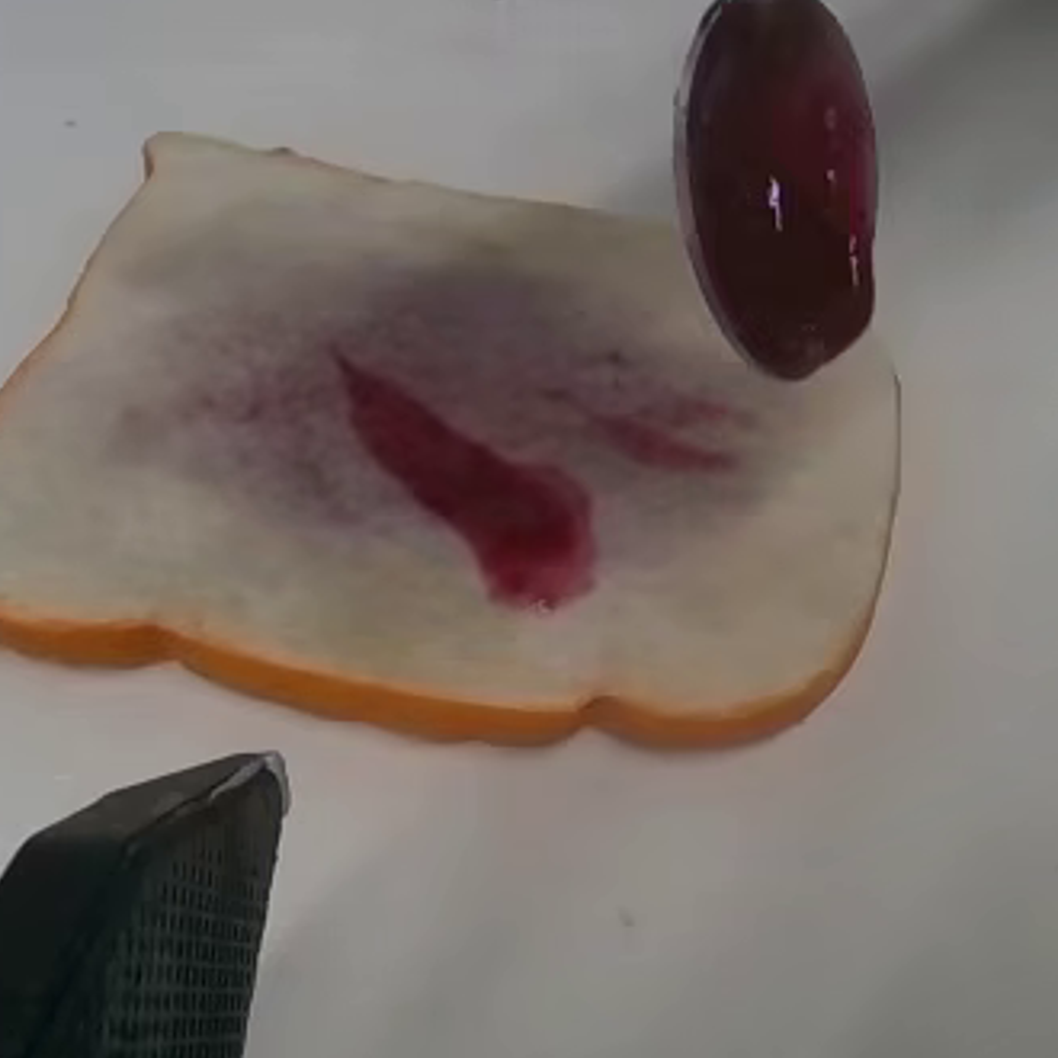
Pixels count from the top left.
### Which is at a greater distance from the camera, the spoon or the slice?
the slice

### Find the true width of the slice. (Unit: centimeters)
12.7 centimetres

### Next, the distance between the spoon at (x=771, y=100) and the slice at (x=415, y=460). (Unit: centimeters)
6.9 centimetres

